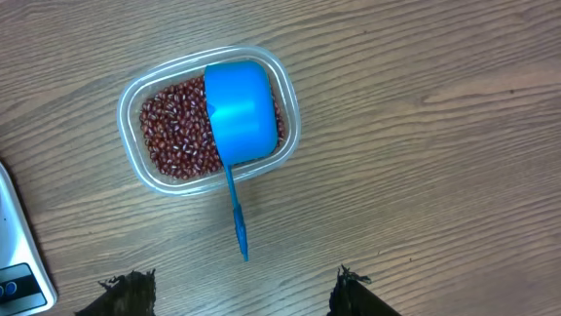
Q1. After flipping this image so top swaps with bottom, is the scale at x=10, y=276 on the left or right?
A. left
B. right
A1. A.

Q2. Dragging the bowl at x=183, y=68 to the left in the image: toward the centre or away from the centre?
A. toward the centre
B. away from the centre
A2. B.

Q3. Measuring sideways from the bowl at x=183, y=68, which edge of the frame, right or left, could a ruler reach in the shortest distance?
A. right
B. left
A3. B.

